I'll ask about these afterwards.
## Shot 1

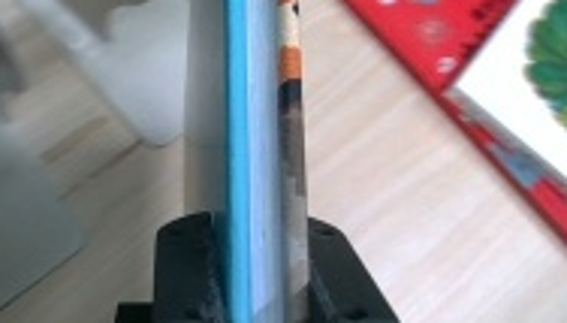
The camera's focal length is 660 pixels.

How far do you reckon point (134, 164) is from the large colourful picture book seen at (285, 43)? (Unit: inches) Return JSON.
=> {"value_in": 11.5}
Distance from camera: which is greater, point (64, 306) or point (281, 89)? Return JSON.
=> {"value": "point (64, 306)"}
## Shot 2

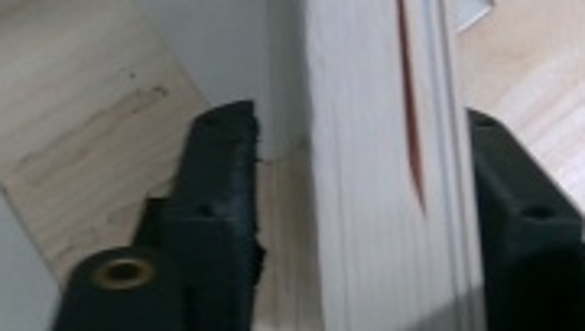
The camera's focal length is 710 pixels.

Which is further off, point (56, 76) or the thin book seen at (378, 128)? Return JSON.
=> {"value": "point (56, 76)"}
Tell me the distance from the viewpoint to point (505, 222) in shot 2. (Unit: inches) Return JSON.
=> {"value_in": 3.1}
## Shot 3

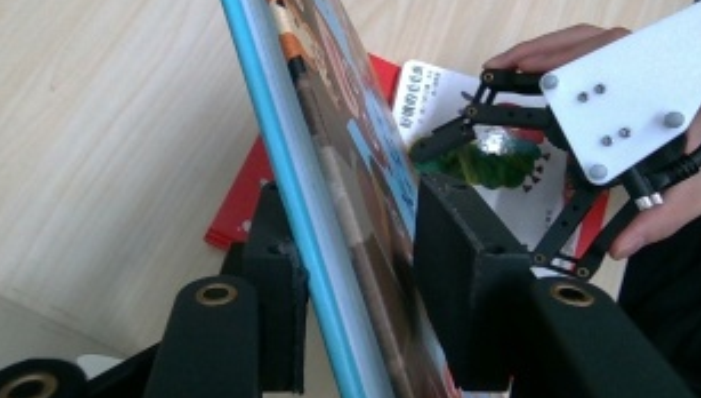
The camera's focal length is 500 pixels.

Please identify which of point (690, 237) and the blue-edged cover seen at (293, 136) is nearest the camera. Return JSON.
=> {"value": "blue-edged cover seen at (293, 136)"}
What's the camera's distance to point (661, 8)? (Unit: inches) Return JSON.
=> {"value_in": 17.3}
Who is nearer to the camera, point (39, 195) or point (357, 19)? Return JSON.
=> {"value": "point (39, 195)"}
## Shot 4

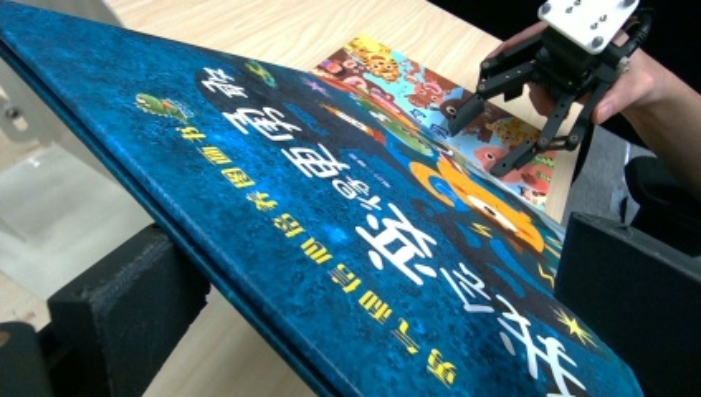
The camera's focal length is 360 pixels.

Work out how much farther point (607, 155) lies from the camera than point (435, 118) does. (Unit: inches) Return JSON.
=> {"value_in": 49.8}
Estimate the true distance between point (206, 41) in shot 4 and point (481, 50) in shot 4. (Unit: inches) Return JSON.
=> {"value_in": 15.1}
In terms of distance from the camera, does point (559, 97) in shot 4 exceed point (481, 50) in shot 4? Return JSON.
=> {"value": false}
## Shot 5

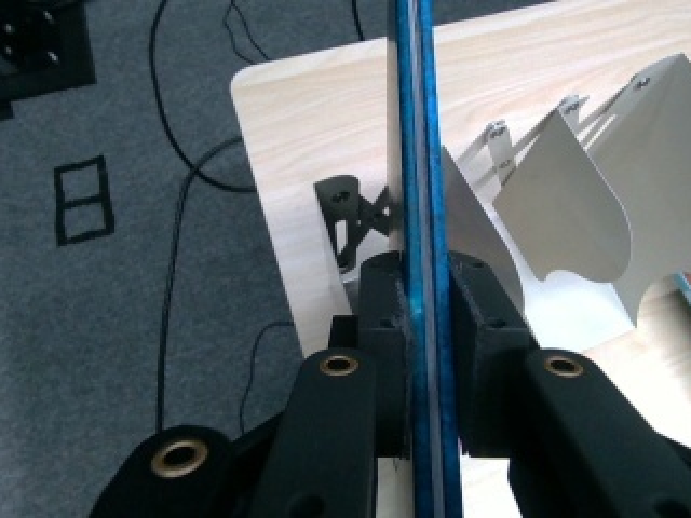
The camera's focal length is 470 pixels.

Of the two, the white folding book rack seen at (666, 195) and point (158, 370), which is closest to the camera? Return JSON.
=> {"value": "white folding book rack seen at (666, 195)"}
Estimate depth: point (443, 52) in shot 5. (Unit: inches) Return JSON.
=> {"value_in": 18.3}
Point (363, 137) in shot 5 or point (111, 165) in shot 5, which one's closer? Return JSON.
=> {"value": "point (363, 137) in shot 5"}
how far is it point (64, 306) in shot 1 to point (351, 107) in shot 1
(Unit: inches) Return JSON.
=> {"value_in": 8.4}
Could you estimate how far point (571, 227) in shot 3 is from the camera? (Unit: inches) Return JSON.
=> {"value_in": 10.7}
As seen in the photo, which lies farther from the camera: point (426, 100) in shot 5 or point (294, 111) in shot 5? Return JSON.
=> {"value": "point (294, 111) in shot 5"}
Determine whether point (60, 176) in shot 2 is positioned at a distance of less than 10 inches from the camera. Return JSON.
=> {"value": true}
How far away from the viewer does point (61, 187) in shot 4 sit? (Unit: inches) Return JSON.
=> {"value_in": 10.2}
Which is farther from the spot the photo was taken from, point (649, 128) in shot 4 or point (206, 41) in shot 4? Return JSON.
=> {"value": "point (206, 41) in shot 4"}
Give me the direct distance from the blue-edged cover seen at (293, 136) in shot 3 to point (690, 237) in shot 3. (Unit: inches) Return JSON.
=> {"value_in": 20.2}
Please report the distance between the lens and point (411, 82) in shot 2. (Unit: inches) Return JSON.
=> {"value_in": 3.0}
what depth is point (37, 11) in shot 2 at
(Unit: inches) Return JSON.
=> {"value_in": 7.6}
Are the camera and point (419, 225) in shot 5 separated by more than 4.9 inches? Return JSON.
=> {"value": false}
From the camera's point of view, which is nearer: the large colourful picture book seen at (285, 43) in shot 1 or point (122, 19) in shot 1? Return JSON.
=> {"value": "large colourful picture book seen at (285, 43) in shot 1"}
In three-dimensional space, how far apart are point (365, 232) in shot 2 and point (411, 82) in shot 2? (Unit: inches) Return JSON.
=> {"value_in": 0.7}
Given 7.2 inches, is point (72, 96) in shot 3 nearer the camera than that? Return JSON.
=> {"value": false}
